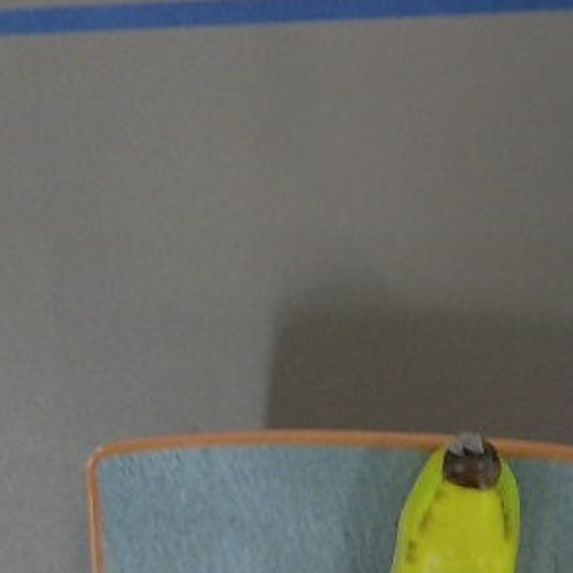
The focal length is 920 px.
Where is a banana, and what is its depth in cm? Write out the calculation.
Position in the image: (453, 568)
Edge pixels: (399, 528), (516, 545)
Size in pixels = √((516 - 399)² + (545 - 528)²) = 118 px
Real size ≈ 3.5 cm
Distance = focal length · real size / size in pixels = 920 · 3.5 / 118 = 27.3 cm
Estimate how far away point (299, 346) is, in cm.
35.7
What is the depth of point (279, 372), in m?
0.360
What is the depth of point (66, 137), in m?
0.368
